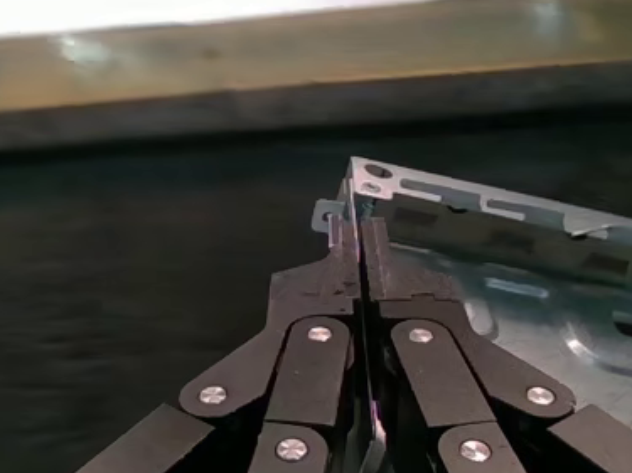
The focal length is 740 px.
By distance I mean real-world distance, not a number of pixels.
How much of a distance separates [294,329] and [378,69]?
0.168m

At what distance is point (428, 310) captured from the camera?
0.125 m

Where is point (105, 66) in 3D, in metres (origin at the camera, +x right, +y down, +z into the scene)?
(-0.078, -0.063, 0.270)

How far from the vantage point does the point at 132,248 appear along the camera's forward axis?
235 mm

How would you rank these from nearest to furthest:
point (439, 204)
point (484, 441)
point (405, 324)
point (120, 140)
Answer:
point (484, 441)
point (405, 324)
point (439, 204)
point (120, 140)

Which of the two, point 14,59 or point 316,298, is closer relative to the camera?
point 316,298

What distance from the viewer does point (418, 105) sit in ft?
0.837

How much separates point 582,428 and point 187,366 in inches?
5.63

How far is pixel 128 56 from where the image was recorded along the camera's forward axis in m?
0.272

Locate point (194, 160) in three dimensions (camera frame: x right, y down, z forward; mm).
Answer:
(-41, -26, 249)

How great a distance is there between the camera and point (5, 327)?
225 mm

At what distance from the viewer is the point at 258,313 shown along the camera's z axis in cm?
22.3

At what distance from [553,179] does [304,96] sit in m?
0.091

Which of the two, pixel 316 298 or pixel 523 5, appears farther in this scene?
pixel 523 5

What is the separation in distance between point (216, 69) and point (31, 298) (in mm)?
103

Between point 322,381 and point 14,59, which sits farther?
point 14,59

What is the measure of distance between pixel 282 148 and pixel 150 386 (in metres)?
0.090

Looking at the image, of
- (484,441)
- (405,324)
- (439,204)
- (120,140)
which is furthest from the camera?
(120,140)

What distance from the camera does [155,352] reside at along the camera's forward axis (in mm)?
219

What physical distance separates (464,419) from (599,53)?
21.2 centimetres

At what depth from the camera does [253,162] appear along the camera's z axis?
24.9 centimetres

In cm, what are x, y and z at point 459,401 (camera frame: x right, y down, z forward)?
(1.9, 2.2, 9.8)

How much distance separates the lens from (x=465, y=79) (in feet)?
0.855
